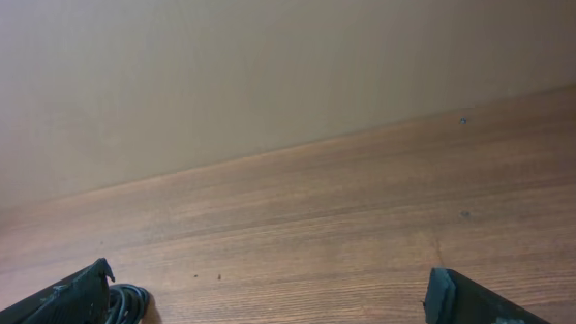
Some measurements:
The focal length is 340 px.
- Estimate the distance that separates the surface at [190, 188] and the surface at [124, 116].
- ~0.202 m.
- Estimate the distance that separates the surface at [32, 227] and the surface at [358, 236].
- ~0.649 m.
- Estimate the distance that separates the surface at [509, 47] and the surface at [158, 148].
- ~0.638 m.
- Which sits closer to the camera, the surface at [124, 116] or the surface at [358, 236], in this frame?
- The surface at [358, 236].
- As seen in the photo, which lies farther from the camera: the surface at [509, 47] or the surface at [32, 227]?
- The surface at [32, 227].
